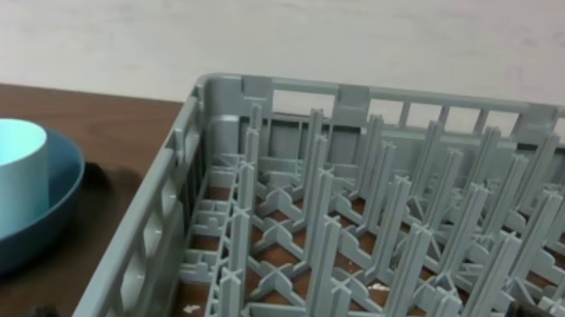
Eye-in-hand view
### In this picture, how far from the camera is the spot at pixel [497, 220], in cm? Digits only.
38.7

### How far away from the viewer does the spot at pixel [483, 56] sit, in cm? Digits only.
56.3

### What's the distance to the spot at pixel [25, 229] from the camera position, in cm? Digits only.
28.8

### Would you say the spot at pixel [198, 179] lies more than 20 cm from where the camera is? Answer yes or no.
Yes.

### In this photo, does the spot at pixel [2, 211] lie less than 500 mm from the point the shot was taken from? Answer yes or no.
Yes.

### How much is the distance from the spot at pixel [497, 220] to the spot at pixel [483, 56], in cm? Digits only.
25.9

